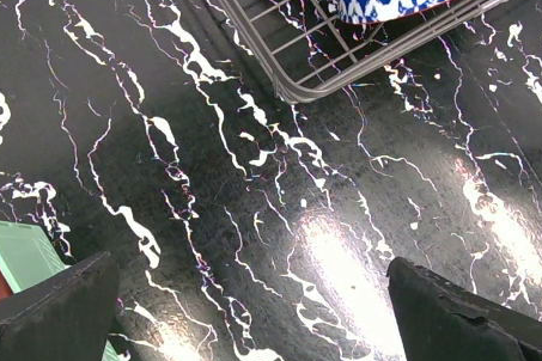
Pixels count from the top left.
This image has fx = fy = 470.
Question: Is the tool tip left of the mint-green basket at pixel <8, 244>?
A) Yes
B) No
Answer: B

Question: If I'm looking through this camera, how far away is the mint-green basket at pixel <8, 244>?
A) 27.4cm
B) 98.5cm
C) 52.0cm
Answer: A

